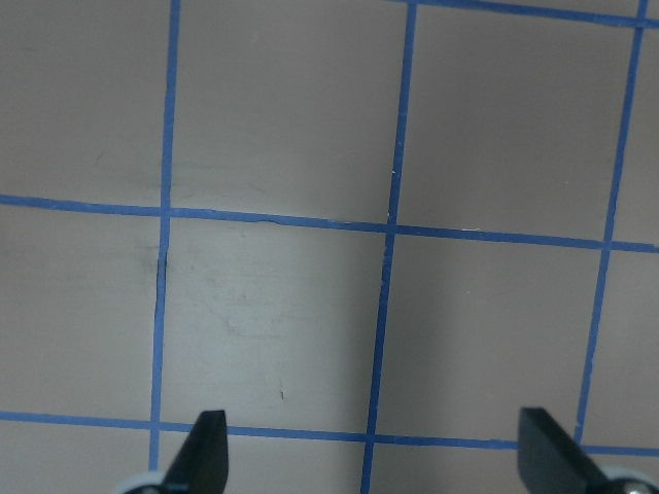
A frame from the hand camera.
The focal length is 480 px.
From where the picture was taken, the surface at (124, 98) is about 48.9 centimeters away.
In camera coordinates, the surface at (276, 235) has a depth of 51.1 centimeters.
The depth of the surface at (189, 135) is 49.6 centimeters.
